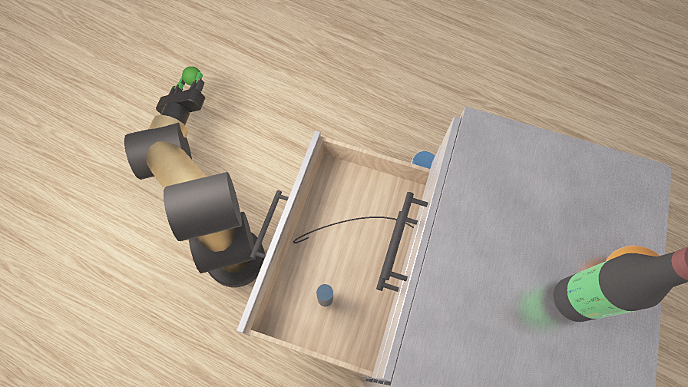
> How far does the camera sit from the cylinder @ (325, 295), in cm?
82.8 cm
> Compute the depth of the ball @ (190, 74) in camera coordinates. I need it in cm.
112.7 cm
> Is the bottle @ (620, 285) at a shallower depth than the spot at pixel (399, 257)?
yes
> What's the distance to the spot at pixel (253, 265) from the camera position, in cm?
108.4 cm
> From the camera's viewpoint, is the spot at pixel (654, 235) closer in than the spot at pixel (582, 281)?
no
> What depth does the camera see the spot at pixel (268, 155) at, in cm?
122.4 cm
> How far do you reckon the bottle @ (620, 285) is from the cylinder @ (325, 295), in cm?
47.3 cm
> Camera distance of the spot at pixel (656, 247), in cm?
66.4 cm
